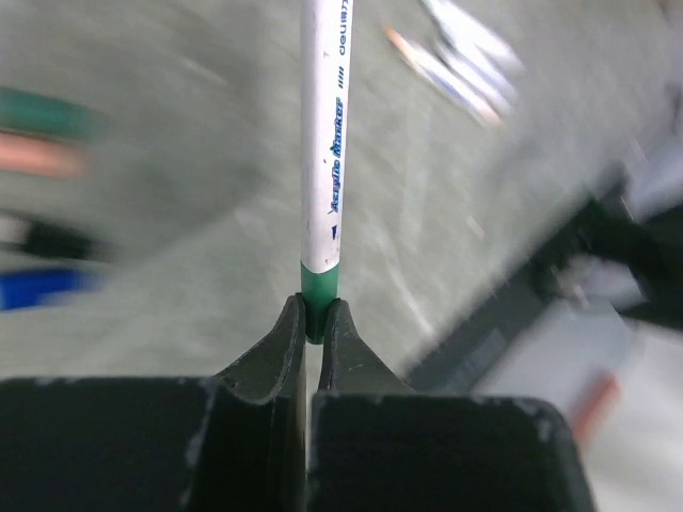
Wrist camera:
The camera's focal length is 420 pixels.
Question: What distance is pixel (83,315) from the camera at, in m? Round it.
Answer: 0.18m.

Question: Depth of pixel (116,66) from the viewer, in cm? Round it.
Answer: 16cm.

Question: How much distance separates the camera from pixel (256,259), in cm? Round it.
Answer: 22cm.

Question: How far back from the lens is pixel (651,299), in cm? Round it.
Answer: 25cm.

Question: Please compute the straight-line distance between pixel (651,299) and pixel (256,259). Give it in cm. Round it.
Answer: 23cm.

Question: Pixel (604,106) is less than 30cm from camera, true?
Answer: No.

